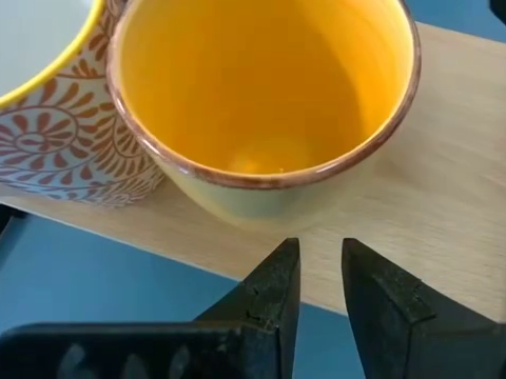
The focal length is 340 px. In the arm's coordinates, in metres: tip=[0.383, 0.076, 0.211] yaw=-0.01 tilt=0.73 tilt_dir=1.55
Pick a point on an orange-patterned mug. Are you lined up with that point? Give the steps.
Orange-patterned mug: at (36, 148)
Where the gripper would land if lowered straight down: (310, 280)
Offset right in the image ≈ -0.087 m
Offset up in the image ≈ 0.027 m
Image right, in the arm's axes = (cos(yaw), sin(yaw)) = (cos(-0.01), sin(-0.01)) = (1.000, -0.010)
Image up, in the arm's axes = (-sin(yaw), cos(yaw)) = (0.010, 1.000)
Move = offset right · image right + offset up · image up = -0.087 · (1.000, -0.010) + 0.027 · (0.010, 1.000) = (-0.087, 0.028) m
Target = tip + move = (0.383, 0.076) + (-0.087, 0.028) = (0.296, 0.104) m
Length of the move = √((-0.087)² + 0.028²) = 0.091 m
Lined up (within 0.02 m)? 0.091 ≥ 0.02, so no
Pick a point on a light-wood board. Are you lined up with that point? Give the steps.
Light-wood board: at (456, 212)
Where the gripper would land if lowered straight down: (310, 280)
Offset right in the image ≈ 0.081 m
Offset up in the image ≈ 0.036 m
Image right, in the arm's axes = (cos(yaw), sin(yaw)) = (cos(-0.01), sin(-0.01)) = (1.000, -0.010)
Image up, in the arm's axes = (-sin(yaw), cos(yaw)) = (0.010, 1.000)
Move = offset right · image right + offset up · image up = 0.081 · (1.000, -0.010) + 0.036 · (0.010, 1.000) = (0.081, 0.035) m
Target = tip + move = (0.383, 0.076) + (0.081, 0.035) = (0.464, 0.111) m
Length of the move = √(0.081² + 0.035²) = 0.088 m
Lined up (within 0.02 m)? 0.088 ≥ 0.02, so no
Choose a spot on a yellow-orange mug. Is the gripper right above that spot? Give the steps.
Yellow-orange mug: at (268, 84)
Where the gripper would land if lowered straight down: (310, 280)
Offset right in the image ≈ -0.020 m
Offset up in the image ≈ 0.071 m
Image right, in the arm's axes = (cos(yaw), sin(yaw)) = (cos(-0.01), sin(-0.01)) = (1.000, -0.010)
Image up, in the arm's axes = (-sin(yaw), cos(yaw)) = (0.010, 1.000)
Move = offset right · image right + offset up · image up = -0.020 · (1.000, -0.010) + 0.071 · (0.010, 1.000) = (-0.019, 0.071) m
Target = tip + move = (0.383, 0.076) + (-0.019, 0.071) = (0.364, 0.147) m
Length of the move = √((-0.019)² + 0.071²) = 0.073 m
Lined up (within 0.02 m)? 0.073 ≥ 0.02, so no
